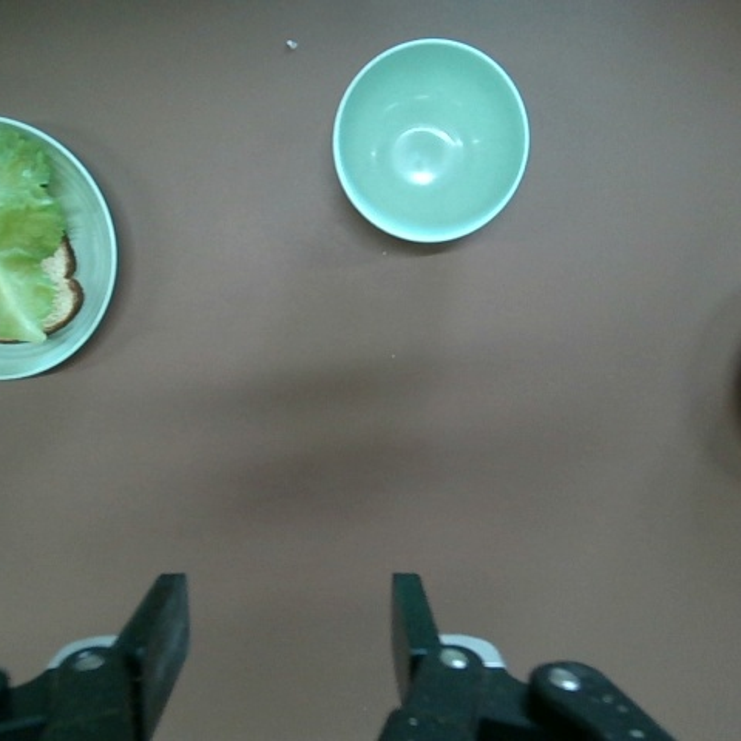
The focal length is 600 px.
How far must the end effector move forward until its tips are level with the pale green bowl at (433, 135) (centimetres)? Return JSON.
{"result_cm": 29.8}
In order to align with the pale green bowl at (433, 135), should the arm translate left or right? Return JSON.
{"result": "right"}
gripper cam: up or down to line up with the pale green bowl at (433, 135)? Return JSON.
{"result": "up"}
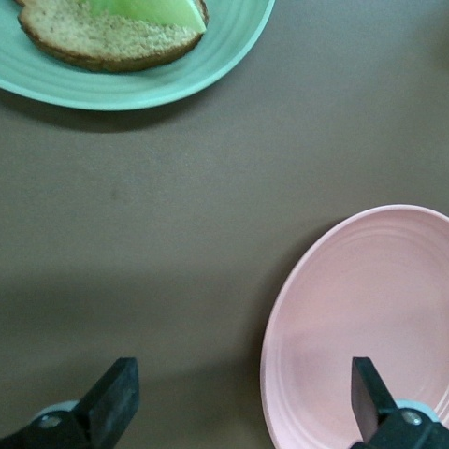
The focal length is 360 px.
How far must the end effector move forward until its tips are level with the pink plate at (398, 289) (centimetres)? Return JSON.
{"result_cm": 10.2}
In order to align with the pink plate at (398, 289), should the arm translate left or right? Return JSON.
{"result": "right"}
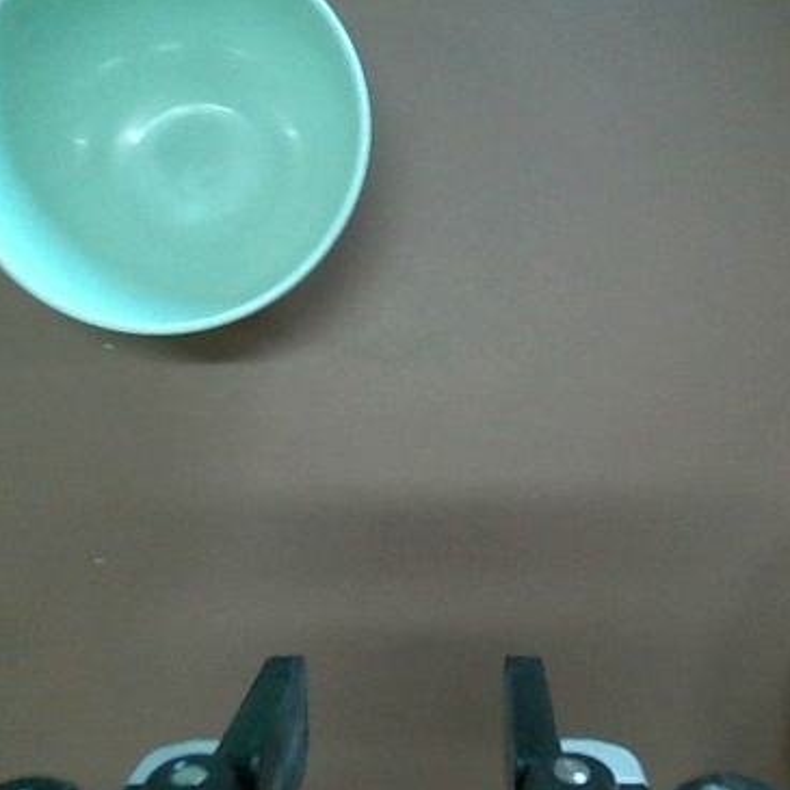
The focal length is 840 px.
How far must the end effector move forward until its tips are level with the pale green bowl at (156, 126) (centimetres)? Return JSON.
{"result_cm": 15.4}
In order to align with the pale green bowl at (156, 126), should the arm translate left or right? Return JSON.
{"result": "left"}
